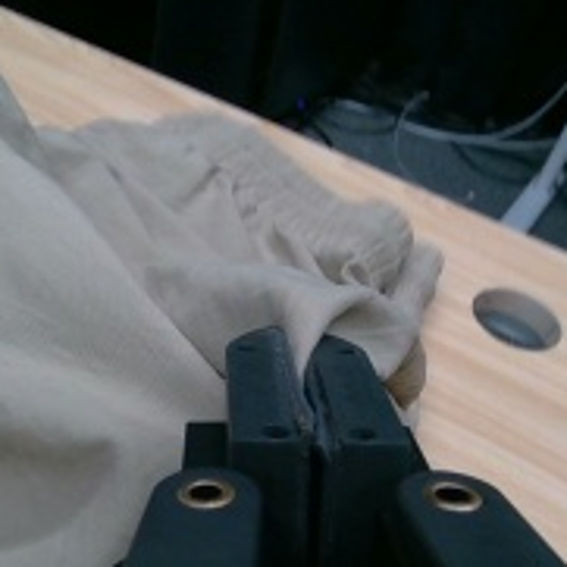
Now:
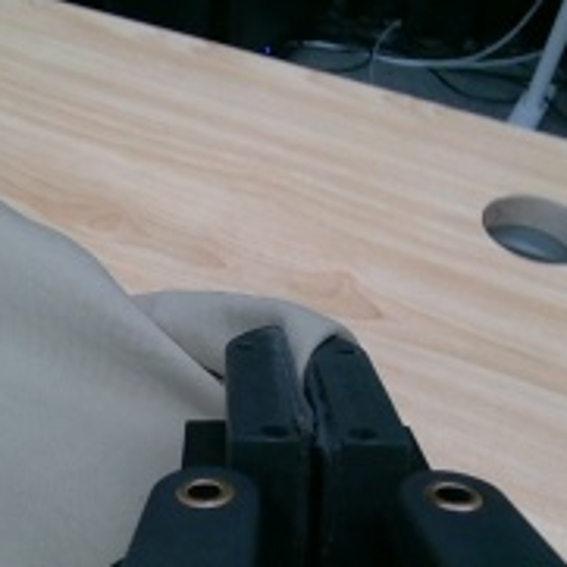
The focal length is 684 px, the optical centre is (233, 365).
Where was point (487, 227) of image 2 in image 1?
[475, 311]
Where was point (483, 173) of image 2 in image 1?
[478, 267]
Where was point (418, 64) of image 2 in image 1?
[441, 136]
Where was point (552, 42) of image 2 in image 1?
[566, 134]
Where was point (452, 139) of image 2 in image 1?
[456, 233]
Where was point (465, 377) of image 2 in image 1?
[441, 430]
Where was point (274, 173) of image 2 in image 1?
hidden
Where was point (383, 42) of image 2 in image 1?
[410, 111]
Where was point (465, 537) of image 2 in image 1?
on the gripper
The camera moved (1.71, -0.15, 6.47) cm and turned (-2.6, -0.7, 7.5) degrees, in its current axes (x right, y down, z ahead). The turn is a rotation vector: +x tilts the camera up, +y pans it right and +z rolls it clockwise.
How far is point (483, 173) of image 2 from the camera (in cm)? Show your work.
Match in image 1: (478, 267)
Lens distortion: small
Without the rotation = (478, 267) rotated by (2.6, 0.7, -7.5) degrees = (472, 202)
Disparity in y = 202 - 173 = 29 px
Pixels from centre = 202 - 365 = -163 px
Depth = (focal length * move down - pixels from centre * move ahead) / disparity = (684 * (-0.15) - (-163) * 6.47) / 29 = (-102.6 - (-1054.61)) / 29 = 952.01 / 29 = 32.8 cm
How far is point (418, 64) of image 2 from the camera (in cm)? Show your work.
Match in image 1: (441, 136)
Lens distortion: small
Without the rotation = (441, 136) rotated by (2.6, 0.7, -7.5) degrees = (419, 74)
Disparity in y = 74 - 64 = 10 px
Pixels from centre = 74 - 365 = -291 px
Depth = (focal length * move down - pixels from centre * move ahead) / disparity = (684 * (-0.15) - (-291) * 6.47) / 10 = (-102.6 - (-1882.77)) / 10 = 1780.17 / 10 = 178.0 cm
